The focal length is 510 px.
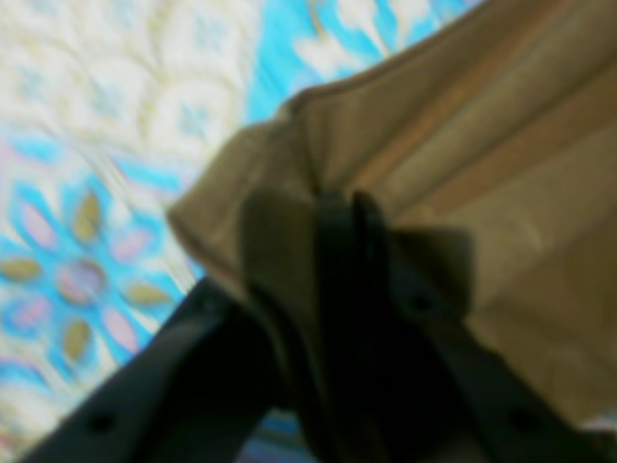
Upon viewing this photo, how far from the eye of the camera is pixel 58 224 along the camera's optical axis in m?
0.17

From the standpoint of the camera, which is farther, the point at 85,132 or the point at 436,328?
the point at 85,132

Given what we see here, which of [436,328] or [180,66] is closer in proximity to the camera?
[436,328]

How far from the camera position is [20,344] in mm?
178

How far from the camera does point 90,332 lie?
176mm

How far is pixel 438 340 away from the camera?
80 millimetres

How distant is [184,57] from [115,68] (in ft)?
0.08

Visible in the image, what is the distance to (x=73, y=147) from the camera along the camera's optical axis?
0.566 feet

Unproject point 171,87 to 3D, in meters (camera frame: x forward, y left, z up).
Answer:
(0.169, 0.044, 0.046)

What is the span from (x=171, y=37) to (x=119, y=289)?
0.08 meters

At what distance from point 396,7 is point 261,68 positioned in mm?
46

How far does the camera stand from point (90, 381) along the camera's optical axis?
0.18 metres

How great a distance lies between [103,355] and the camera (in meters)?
0.18

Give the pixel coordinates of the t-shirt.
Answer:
(609, 151)

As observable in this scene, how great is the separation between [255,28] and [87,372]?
0.13 meters

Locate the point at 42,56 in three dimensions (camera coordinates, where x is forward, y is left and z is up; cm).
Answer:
(17.2, 8.6, 5.6)

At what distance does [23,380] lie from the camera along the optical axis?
7.04 inches
